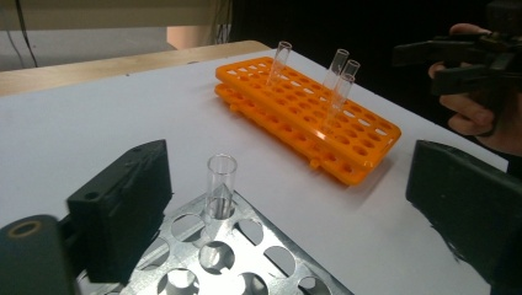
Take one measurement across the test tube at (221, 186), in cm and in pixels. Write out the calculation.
Real size ~ 1.4 cm
Edges: (207, 186), (233, 187)
Size in pixels = sqrt((233 - 207)**2 + (187 - 186)**2) = 26 px
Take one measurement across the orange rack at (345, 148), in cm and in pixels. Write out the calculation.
Real size ~ 23.9 cm
Edges: (216, 70), (380, 160)
Size in pixels = sqrt((380 - 216)**2 + (160 - 70)**2) = 187 px
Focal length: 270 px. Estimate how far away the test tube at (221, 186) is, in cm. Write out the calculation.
Distance from the camera = focal length * real size / size in pixels = 270 * 1.4 / 26 = 14.5 cm
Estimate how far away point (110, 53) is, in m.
1.834
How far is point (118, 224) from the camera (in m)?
0.066
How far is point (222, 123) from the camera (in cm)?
35.8
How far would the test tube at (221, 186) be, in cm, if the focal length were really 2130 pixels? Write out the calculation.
Distance from the camera = focal length * real size / size in pixels = 2130 * 1.4 / 26 = 114.7 cm
